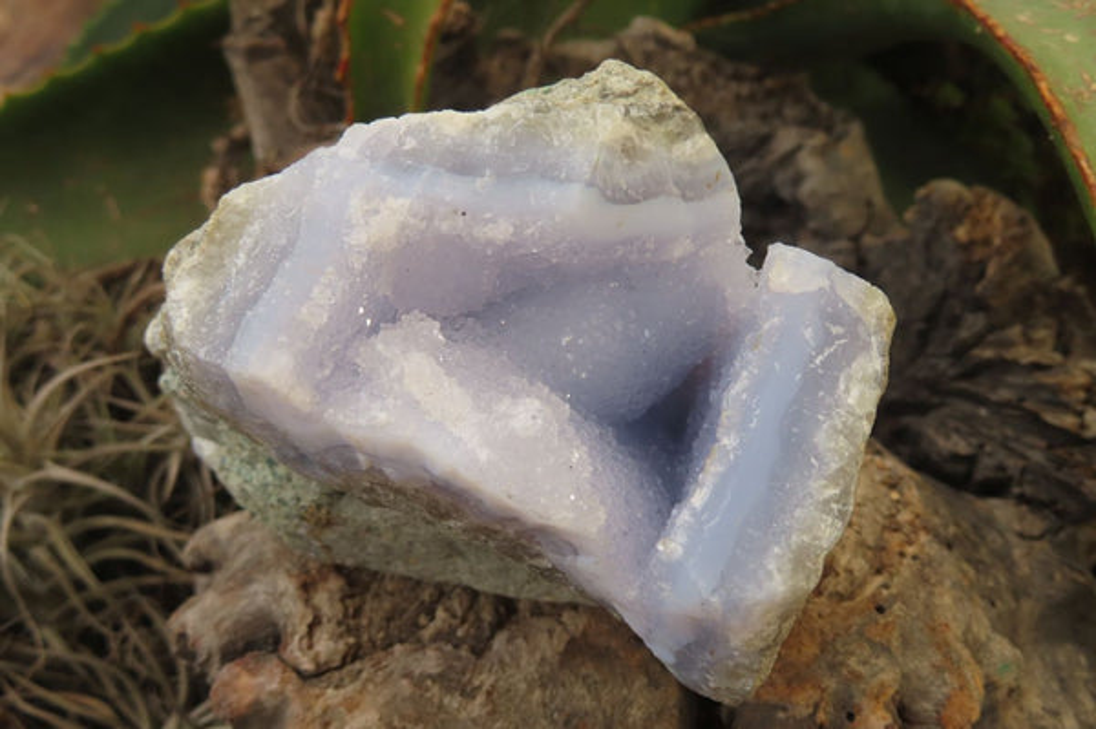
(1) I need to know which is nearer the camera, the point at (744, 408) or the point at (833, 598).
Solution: point at (744, 408)
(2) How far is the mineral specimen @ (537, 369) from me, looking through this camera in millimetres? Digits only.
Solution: 238
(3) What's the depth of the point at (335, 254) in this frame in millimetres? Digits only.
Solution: 229
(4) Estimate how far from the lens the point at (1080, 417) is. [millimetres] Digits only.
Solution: 302
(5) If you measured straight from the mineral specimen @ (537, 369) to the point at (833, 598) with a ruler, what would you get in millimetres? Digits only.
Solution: 69
